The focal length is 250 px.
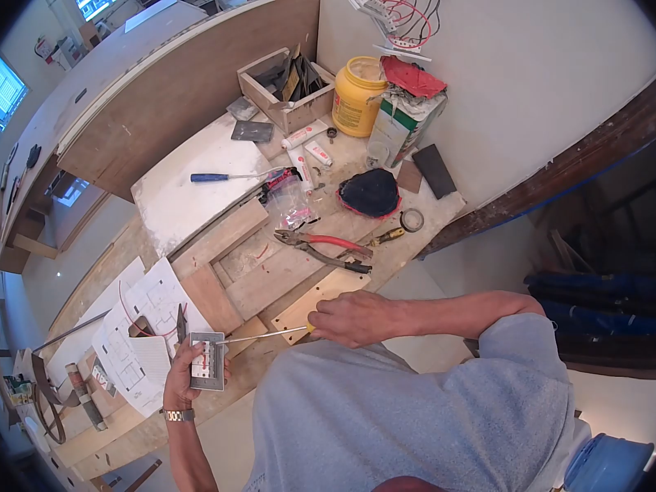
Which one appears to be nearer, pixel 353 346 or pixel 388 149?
pixel 353 346

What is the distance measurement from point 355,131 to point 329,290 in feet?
1.493

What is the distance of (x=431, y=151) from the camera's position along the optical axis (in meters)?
0.670

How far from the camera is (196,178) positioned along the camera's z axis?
1.987 ft

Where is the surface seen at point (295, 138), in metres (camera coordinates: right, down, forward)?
(-0.092, -0.299, 0.656)

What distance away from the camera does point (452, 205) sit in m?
0.686

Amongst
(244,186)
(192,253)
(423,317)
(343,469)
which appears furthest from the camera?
(244,186)

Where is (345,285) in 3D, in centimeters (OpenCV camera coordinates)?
(4.2, 9.6, 60.7)

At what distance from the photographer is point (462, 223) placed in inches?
31.60

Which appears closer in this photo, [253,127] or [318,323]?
[318,323]

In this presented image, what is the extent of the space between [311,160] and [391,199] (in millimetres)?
258

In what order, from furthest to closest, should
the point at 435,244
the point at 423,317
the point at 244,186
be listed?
the point at 435,244, the point at 244,186, the point at 423,317

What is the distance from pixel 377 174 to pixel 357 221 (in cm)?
14.8

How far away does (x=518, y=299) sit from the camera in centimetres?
32.4

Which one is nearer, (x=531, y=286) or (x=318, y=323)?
(x=318, y=323)

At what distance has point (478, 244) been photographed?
5.701ft

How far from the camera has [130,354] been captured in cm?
48.2

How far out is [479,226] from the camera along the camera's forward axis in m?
0.733

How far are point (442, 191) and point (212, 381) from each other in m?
0.746

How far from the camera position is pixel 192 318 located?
20.59 inches

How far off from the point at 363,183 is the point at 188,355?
22.29 inches

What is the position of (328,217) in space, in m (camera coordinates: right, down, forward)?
(0.002, -0.070, 0.616)

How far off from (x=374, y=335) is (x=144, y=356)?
585 mm
